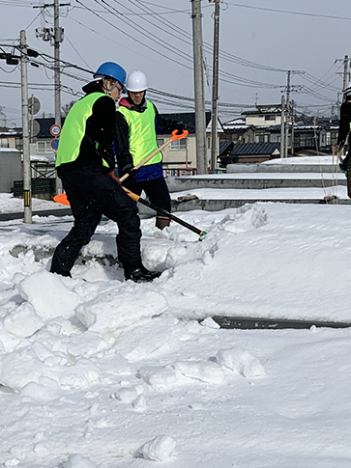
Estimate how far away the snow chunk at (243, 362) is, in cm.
366.3
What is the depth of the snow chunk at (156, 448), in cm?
297.9
